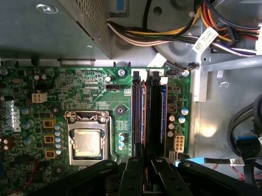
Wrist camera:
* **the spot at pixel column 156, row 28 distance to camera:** 18 cm.
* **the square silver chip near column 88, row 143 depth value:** 19 cm.
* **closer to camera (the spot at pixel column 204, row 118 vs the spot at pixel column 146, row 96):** The spot at pixel column 146, row 96.
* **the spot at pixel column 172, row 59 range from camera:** 19 cm.
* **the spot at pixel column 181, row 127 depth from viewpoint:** 19 cm.
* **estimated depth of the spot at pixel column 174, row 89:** 19 cm.
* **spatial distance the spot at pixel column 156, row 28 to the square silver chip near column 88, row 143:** 15 cm.
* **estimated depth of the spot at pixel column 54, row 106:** 18 cm.
